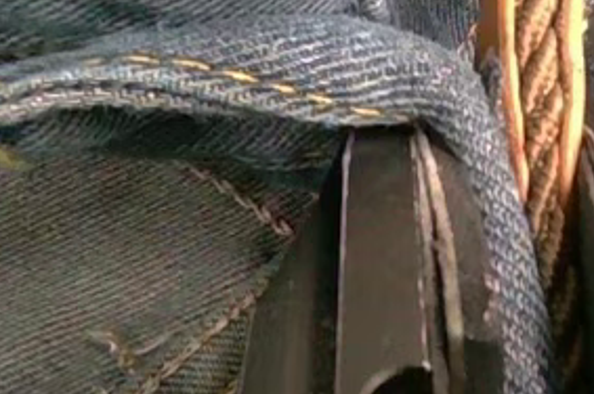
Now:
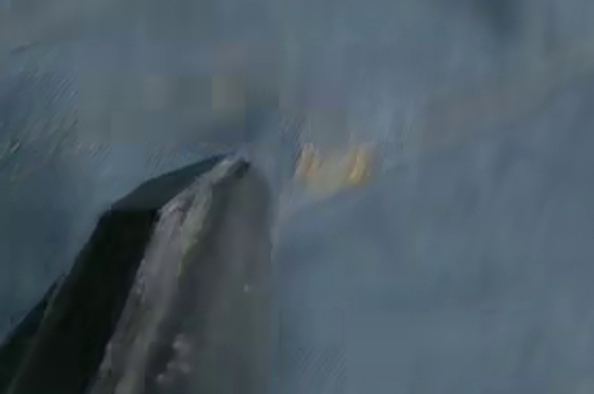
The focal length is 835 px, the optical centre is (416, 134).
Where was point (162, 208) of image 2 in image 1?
on the gripper
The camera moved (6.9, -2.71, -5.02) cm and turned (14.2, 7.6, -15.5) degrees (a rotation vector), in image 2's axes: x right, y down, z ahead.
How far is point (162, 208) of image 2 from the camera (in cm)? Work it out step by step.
Match in image 1: it moves with the camera, so can't triangulate
Depth by eye ≈ 7.6 cm
